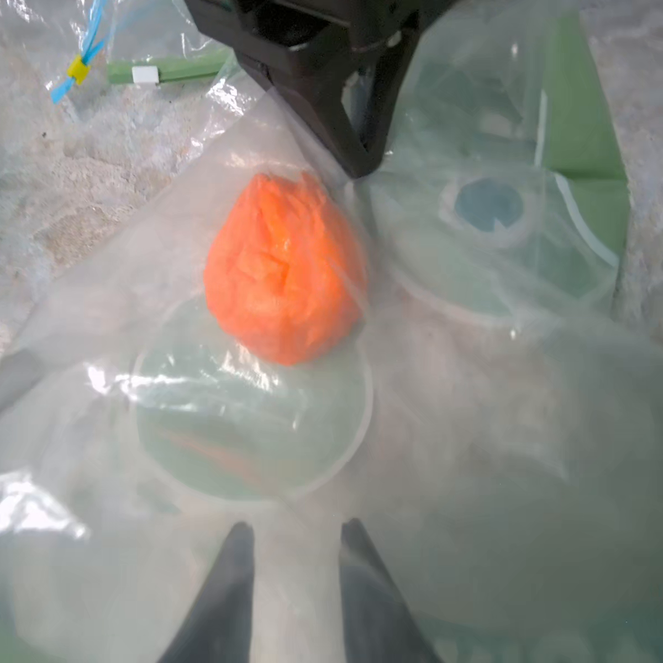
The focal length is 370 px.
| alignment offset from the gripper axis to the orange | 0.3 centimetres left, then 4.6 centimetres up |
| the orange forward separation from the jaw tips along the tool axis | 6.3 centimetres |
